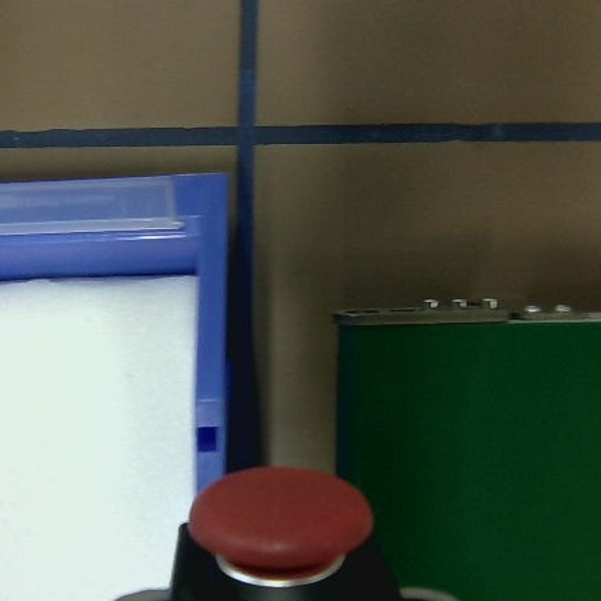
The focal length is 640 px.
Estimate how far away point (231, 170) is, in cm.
36.2
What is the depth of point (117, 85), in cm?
35.5
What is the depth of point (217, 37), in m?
0.35
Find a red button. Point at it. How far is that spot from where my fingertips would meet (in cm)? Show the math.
Where the fingertips would meet: at (283, 560), depth: about 16.0 cm
Red button: at (275, 520), depth: about 13.6 cm
Ahead = object depth - fingertip depth = 13.6 - 16.0 = -2.4 cm
Right of the fingertips: about -0.4 cm
Down from the fingertips: about -1.7 cm
Total distance = sqrt(ahead^2 + right^2 + down^2) = sqrt((-2.4)^2 + (-0.4)^2 + (-1.7)^2) = 3.0 cm
